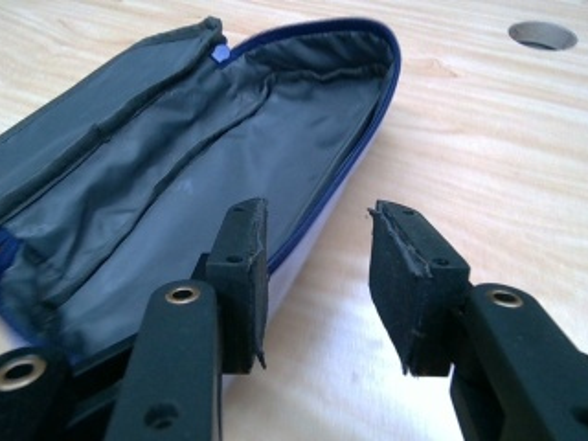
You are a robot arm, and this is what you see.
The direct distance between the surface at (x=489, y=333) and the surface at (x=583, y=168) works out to 21.3 centimeters.
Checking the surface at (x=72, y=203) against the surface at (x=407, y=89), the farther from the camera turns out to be the surface at (x=407, y=89).
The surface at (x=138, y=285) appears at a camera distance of 17.4 centimeters.
